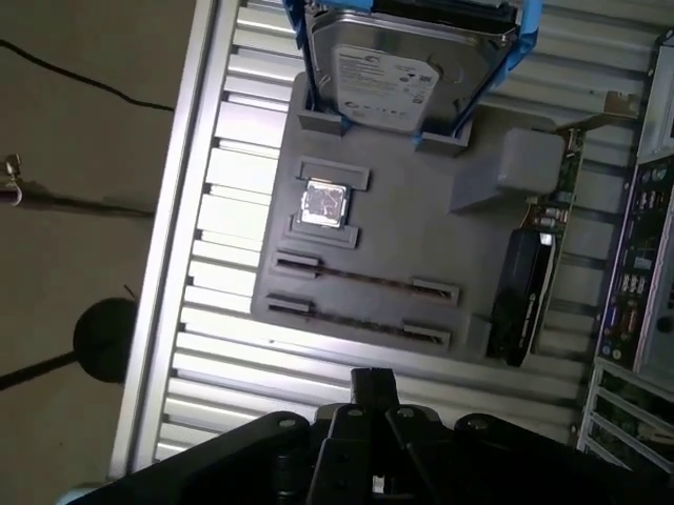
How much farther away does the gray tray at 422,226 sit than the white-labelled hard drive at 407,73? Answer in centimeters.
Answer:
Around 10.5 centimetres.
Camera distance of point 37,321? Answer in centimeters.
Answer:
Around 118.6 centimetres.
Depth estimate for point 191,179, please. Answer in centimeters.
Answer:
Around 34.8 centimetres.
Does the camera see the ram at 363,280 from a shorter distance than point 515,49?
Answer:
Nope.
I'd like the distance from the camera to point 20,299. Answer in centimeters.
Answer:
Around 118.7 centimetres.
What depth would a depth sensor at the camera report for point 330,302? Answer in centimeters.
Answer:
Around 34.0 centimetres.
